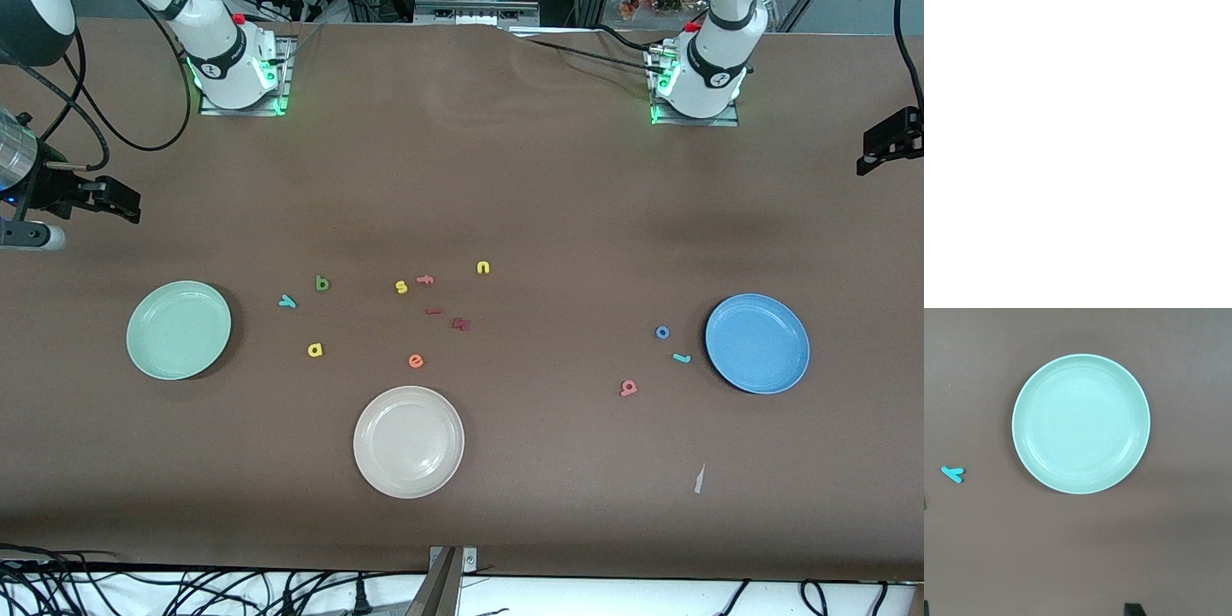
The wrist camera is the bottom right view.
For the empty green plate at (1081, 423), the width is 19.9 centimetres.
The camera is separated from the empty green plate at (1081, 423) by 49.3 centimetres.
